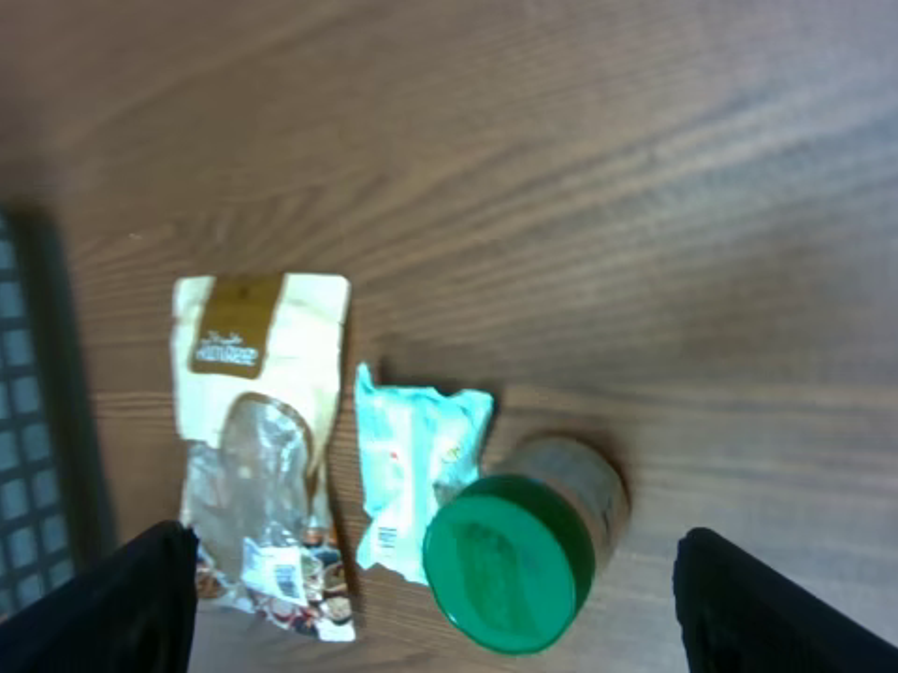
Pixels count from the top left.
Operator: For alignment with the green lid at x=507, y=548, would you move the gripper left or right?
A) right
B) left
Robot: A) right
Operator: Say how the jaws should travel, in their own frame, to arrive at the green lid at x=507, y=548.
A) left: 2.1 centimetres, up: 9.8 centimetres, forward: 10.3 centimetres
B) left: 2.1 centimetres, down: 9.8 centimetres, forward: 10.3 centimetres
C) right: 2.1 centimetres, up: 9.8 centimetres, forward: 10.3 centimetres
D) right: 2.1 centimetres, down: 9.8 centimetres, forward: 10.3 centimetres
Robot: D) right: 2.1 centimetres, down: 9.8 centimetres, forward: 10.3 centimetres
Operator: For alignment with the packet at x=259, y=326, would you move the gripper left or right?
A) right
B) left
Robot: B) left
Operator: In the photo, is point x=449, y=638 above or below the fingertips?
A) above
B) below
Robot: B) below
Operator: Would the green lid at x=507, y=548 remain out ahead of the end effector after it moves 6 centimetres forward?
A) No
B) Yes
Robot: B) Yes
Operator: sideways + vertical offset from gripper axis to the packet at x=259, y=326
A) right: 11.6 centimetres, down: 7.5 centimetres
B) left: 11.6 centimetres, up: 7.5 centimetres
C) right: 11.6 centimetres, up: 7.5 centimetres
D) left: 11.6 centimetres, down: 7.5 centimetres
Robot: D) left: 11.6 centimetres, down: 7.5 centimetres
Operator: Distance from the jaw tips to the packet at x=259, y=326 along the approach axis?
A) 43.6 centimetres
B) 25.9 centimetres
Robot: B) 25.9 centimetres
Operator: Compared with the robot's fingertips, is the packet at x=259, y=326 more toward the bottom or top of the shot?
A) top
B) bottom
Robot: A) top
